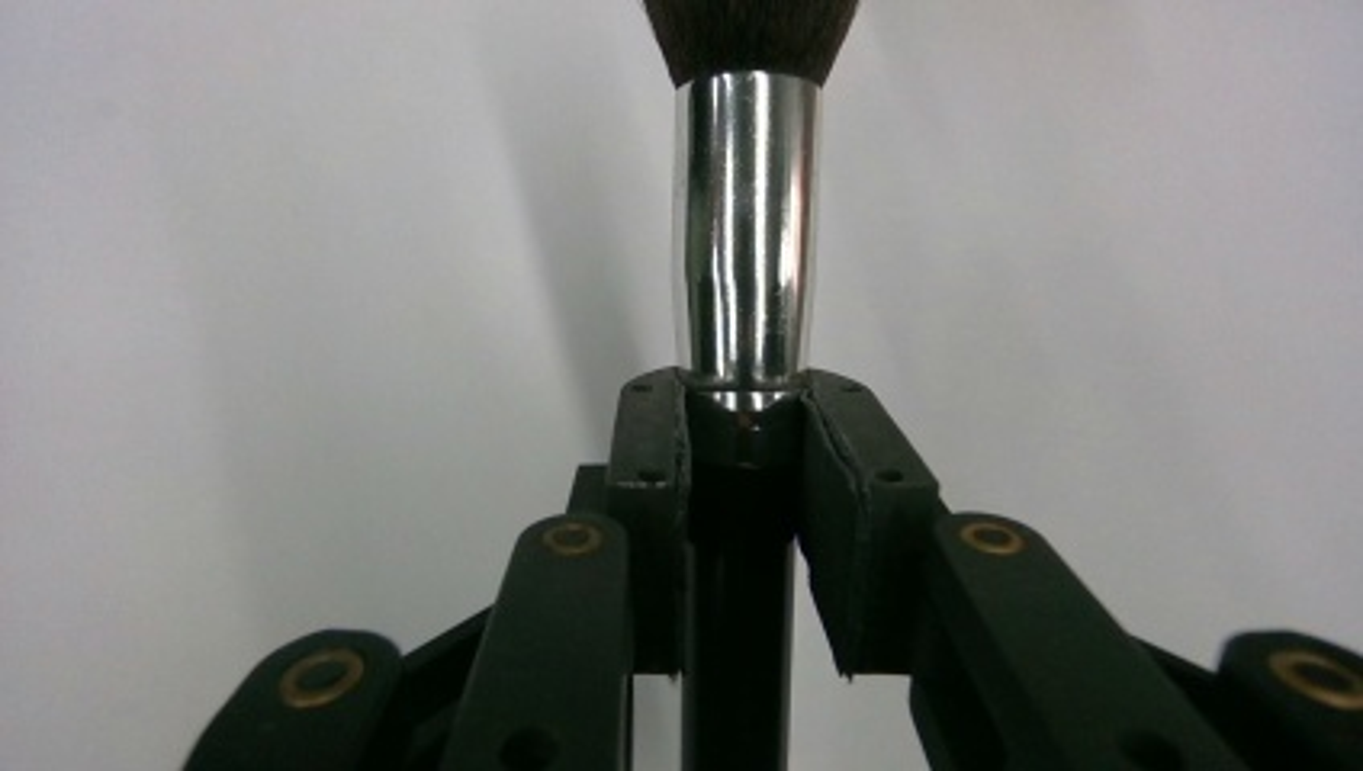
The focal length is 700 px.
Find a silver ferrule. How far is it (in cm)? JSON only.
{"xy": [744, 110], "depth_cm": 8.3}
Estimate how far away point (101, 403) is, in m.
0.155
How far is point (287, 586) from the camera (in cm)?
15.3
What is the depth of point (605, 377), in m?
0.170
